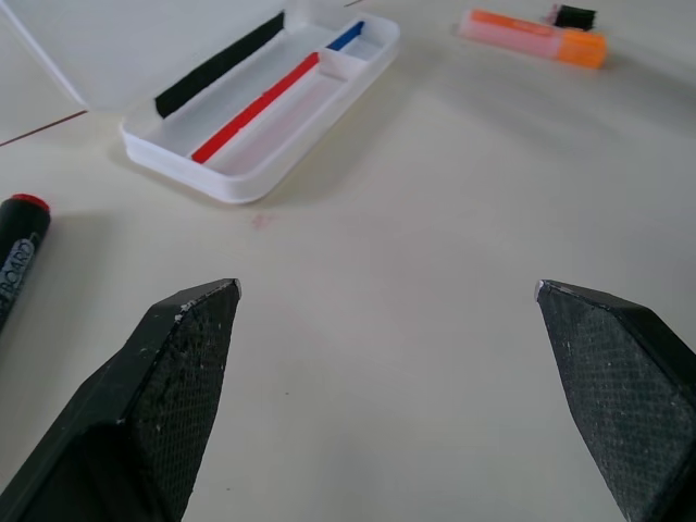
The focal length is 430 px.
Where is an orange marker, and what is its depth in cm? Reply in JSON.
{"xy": [571, 46], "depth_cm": 34.2}
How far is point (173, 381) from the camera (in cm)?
6.6
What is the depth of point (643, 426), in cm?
6.5
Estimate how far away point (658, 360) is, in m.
0.06
